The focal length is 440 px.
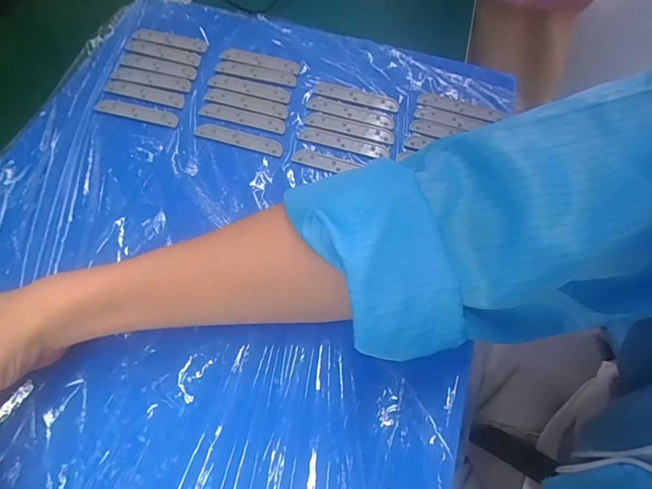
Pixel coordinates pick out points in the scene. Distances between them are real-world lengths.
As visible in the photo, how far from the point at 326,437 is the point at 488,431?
24.3cm

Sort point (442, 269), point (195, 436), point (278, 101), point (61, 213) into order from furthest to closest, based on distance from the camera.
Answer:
point (278, 101) → point (61, 213) → point (195, 436) → point (442, 269)

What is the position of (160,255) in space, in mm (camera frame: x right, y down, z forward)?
(-95, 6, 250)

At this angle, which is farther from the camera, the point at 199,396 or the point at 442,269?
the point at 199,396

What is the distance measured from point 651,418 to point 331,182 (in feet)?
0.73

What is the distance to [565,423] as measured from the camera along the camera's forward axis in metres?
0.39

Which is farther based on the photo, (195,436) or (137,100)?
(137,100)

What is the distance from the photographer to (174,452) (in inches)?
10.21

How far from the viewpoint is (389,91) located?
399 mm

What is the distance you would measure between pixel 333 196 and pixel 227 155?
0.516ft

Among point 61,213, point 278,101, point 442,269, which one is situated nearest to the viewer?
point 442,269

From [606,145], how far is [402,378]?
0.557 ft

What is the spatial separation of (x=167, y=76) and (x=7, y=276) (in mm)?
219

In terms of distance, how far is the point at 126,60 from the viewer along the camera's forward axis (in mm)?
419

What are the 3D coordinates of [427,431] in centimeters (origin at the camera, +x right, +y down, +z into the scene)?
(6.0, 11.1, 25.9)

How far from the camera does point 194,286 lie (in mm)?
248

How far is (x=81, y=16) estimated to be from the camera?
1.06 meters

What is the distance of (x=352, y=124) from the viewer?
0.38 metres

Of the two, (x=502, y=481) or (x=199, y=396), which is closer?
(x=199, y=396)

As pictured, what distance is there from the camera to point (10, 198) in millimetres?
342

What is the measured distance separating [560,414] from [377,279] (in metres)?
0.29

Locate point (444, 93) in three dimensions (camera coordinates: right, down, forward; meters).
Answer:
(0.108, -0.138, 0.399)

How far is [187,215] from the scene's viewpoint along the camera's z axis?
13.17 inches
